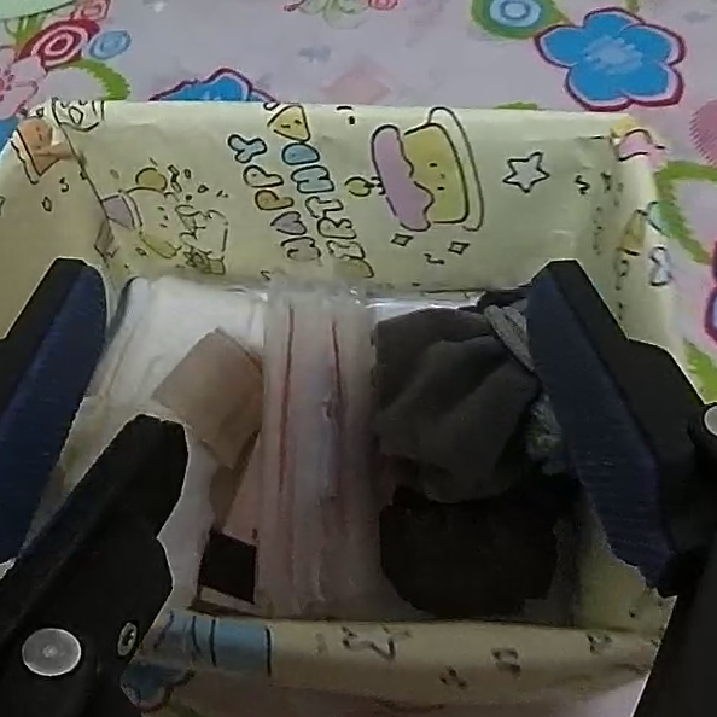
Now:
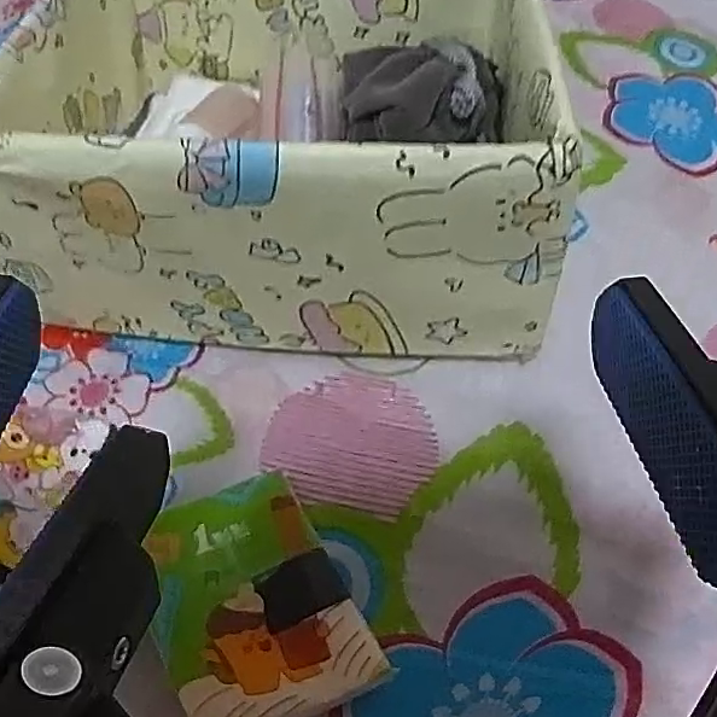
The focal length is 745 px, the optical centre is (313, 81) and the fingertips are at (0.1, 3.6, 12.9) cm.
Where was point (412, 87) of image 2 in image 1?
[470, 426]
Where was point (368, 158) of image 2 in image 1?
[402, 672]
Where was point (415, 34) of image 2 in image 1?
[476, 246]
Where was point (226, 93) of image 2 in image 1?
[216, 347]
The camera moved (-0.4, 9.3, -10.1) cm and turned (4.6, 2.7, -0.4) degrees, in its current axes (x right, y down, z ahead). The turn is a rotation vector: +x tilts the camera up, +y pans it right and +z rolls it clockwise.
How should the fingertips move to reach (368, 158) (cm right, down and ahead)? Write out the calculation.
Same point in image 1: (402, 672)
Lens distortion: too large to triangulate
Depth by eye ≈ 19.3 cm
Right of the camera = (x - centre x) * depth / focal length = (368 - 313) * 19.3 / 745 = 1.4 cm
Down from the camera = (y - centre y) * depth / focal length = (158 - 81) * 19.3 / 745 = 2.0 cm
Offset = (right, down, depth) - fingertips = (1.4, 2.0, 19.3) - (0.1, 3.6, 12.9) = (1.3, -1.6, 6.4) cm
Is that point where the fingertips would close? no
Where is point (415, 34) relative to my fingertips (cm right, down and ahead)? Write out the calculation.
Same point in image 1: (476, 246)
Lens distortion: small
Without the rotation = (476, 246) rotated by (-4.6, -2.7, 0.4) degrees = (441, 309)
Disparity in y = 309 - 34 = 275 px
Pixels from centre = 309 - 81 = 228 px
Depth = (focal length * move down - pixels from centre * move ahead) / disparity = (745 * 9.3 - 228 * (-10.1)) / 275 = (6928.5 - (-2302.8)) / 275 = 9231.3 / 275 = 33.6 cm
Right of the camera = (x - centre x) * depth / focal length = (415 - 313) * 33.6 / 745 = 4.6 cm
Down from the camera = (y - centre y) * depth / focal length = (34 - 81) * 33.6 / 745 = -2.1 cm
Offset = (right, down, depth) - fingertips = (4.6, -2.1, 33.6) - (0.1, 3.6, 12.9) = (4.5, -5.7, 20.7) cm
Is that point where the fingertips would close? no
